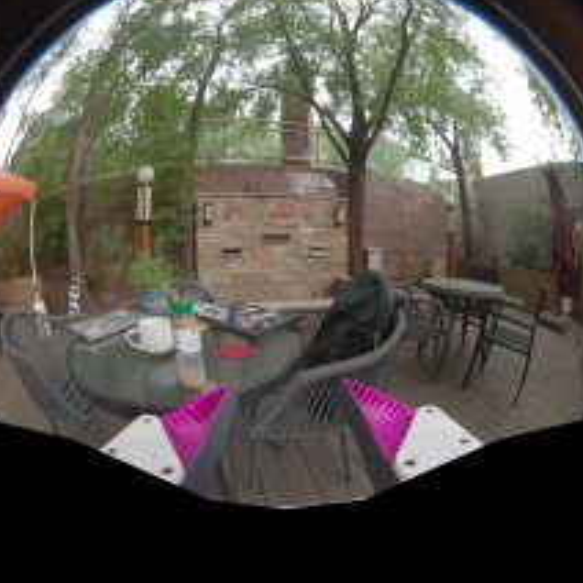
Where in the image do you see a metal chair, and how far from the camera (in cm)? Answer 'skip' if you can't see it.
(287, 391), 53 centimeters
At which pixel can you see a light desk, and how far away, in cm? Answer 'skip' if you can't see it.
skip
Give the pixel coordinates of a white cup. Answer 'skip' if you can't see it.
(152, 336)
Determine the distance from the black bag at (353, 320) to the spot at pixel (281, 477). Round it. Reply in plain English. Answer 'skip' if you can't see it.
The black bag at (353, 320) and the spot at pixel (281, 477) sit about 78 centimeters from each other.
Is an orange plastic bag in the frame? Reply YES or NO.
NO.
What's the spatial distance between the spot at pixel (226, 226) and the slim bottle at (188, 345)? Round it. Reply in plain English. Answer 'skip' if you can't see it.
The segment joining the spot at pixel (226, 226) and the slim bottle at (188, 345) has a length of 336 centimeters.
